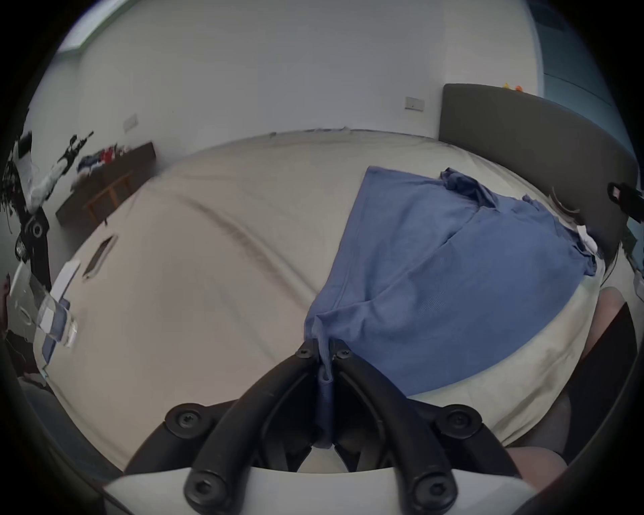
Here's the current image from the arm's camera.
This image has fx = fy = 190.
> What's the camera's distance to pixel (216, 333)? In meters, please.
0.14
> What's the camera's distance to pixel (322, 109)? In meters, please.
1.02
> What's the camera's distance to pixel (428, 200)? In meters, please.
0.29
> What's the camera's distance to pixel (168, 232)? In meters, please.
0.26
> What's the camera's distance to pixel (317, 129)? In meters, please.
1.11
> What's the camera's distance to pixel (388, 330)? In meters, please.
0.13
